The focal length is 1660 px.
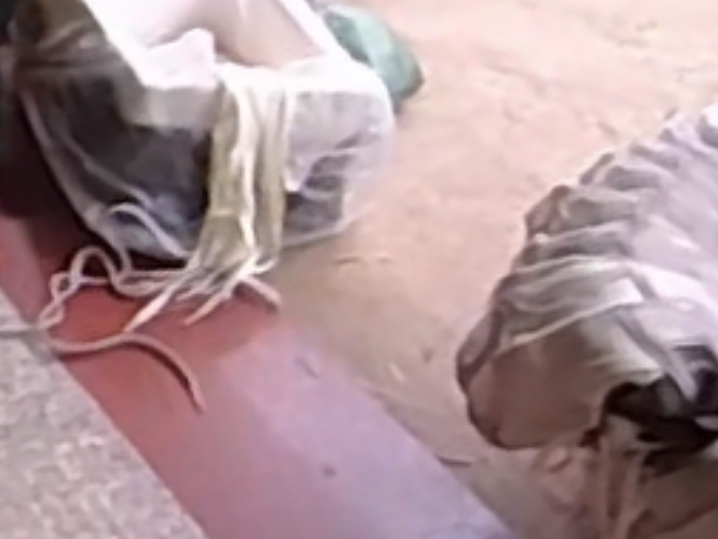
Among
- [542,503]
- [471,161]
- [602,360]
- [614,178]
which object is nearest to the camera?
[602,360]

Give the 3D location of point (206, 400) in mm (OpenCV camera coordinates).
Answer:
(-129, 111, 1402)

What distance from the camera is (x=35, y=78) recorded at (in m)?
1.64

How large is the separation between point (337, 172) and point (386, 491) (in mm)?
385

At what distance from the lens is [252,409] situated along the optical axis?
1.41 m

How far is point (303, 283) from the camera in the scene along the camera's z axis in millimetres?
1595

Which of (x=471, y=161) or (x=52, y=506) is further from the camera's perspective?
(x=471, y=161)

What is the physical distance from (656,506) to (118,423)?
0.46m

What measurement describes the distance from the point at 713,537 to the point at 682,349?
0.14 metres

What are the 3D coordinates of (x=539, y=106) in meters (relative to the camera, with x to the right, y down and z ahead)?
(0.225, -0.203, 2.086)

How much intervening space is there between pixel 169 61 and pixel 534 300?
1.699 ft

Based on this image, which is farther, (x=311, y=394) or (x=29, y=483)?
(x=311, y=394)

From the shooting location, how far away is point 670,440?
109.7cm

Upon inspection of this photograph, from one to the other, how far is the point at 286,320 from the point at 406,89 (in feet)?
1.78

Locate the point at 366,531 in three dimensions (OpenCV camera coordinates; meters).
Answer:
(0.005, 0.210, 1.337)

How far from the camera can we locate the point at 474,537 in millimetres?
1343

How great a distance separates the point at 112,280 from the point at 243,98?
21.2 centimetres

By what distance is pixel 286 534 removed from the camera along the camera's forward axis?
4.379 feet

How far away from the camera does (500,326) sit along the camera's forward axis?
118.3 centimetres

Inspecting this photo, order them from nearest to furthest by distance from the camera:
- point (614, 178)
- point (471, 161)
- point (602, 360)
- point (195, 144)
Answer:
1. point (602, 360)
2. point (614, 178)
3. point (195, 144)
4. point (471, 161)

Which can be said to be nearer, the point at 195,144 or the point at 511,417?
the point at 511,417

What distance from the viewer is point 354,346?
5.047 feet

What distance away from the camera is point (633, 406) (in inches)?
42.91
